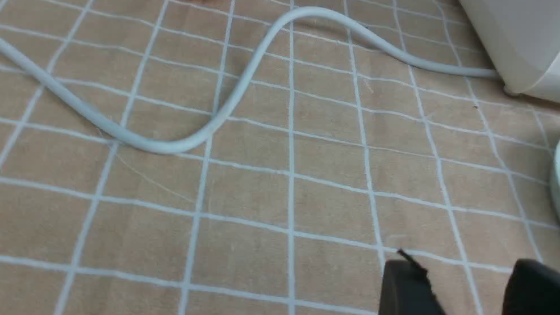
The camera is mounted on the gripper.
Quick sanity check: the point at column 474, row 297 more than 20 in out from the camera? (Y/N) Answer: N
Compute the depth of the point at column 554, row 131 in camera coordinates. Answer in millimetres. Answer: Around 378 mm.
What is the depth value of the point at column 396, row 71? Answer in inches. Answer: Around 15.5 in.
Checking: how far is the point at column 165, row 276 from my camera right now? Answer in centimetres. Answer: Somewhere near 22.4 cm.
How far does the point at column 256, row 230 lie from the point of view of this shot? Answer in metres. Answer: Depth: 0.253 m.
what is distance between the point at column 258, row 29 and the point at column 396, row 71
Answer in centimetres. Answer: I get 11.1 cm.
